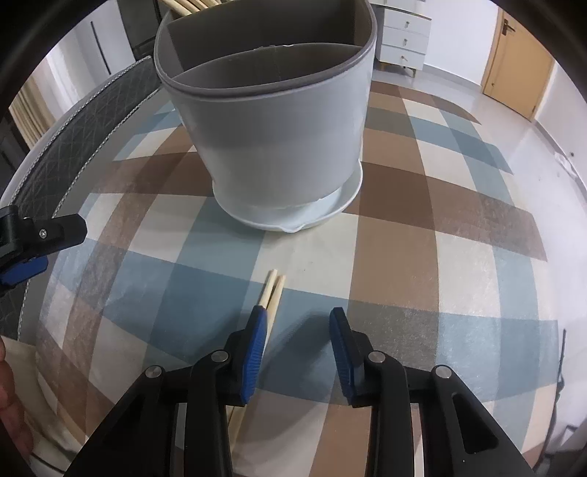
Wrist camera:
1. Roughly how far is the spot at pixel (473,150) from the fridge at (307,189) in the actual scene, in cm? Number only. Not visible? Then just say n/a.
n/a
2. what depth is the checked tablecloth at (422,257) at
I need it in cm. Number only. Not visible? Then just say n/a.
14.3
